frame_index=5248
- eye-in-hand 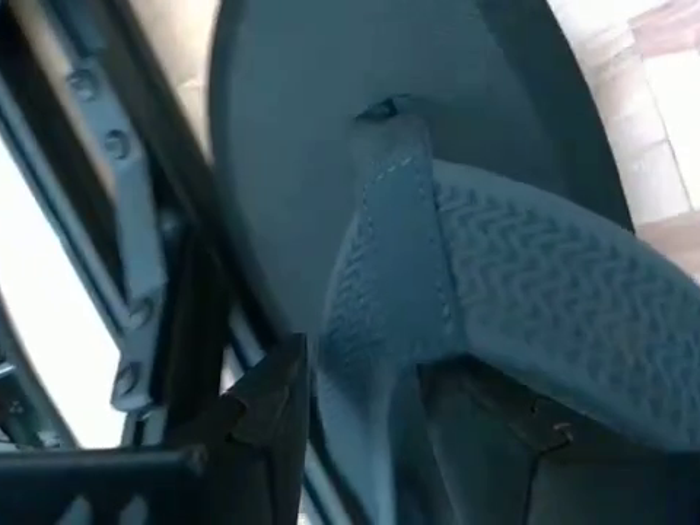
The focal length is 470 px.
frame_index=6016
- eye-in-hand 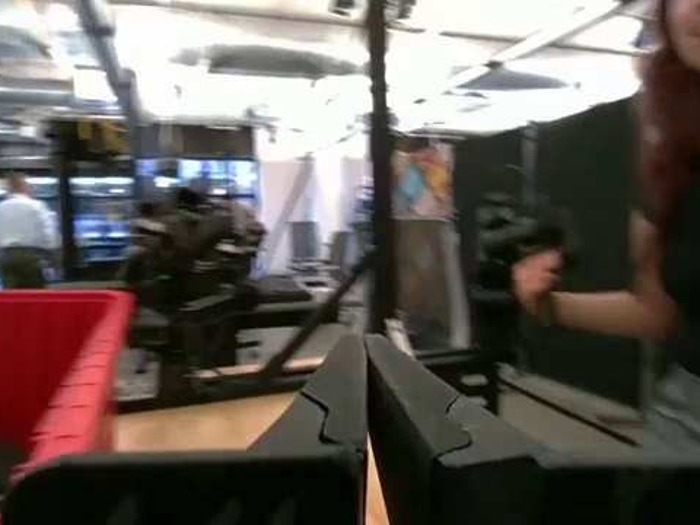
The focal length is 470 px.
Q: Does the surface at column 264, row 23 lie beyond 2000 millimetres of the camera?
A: Yes
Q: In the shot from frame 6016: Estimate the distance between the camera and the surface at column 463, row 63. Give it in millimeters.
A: Approximately 4079 millimetres.
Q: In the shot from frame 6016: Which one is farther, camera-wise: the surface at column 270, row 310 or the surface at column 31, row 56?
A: The surface at column 31, row 56 is further away.
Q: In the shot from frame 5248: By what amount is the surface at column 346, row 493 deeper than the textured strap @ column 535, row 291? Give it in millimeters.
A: Approximately 72 millimetres.
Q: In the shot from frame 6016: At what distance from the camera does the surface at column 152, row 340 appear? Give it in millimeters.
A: Maybe 725 millimetres.
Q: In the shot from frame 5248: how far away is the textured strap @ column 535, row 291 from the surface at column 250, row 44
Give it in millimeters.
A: My estimate is 97 millimetres.
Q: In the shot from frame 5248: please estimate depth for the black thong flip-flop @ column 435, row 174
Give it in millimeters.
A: Maybe 91 millimetres.
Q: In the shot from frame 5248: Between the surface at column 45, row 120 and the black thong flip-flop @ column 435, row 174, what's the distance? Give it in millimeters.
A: The distance is about 148 millimetres.
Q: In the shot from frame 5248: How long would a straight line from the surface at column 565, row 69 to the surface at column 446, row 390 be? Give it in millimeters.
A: About 74 millimetres, straight-line.
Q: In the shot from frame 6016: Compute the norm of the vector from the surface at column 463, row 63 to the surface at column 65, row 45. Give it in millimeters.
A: They're about 3091 millimetres apart.
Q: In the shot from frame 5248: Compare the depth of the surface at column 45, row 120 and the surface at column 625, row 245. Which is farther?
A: The surface at column 45, row 120 is further away.
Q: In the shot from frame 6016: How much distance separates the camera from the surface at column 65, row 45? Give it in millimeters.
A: The camera is 3160 millimetres from the surface at column 65, row 45.
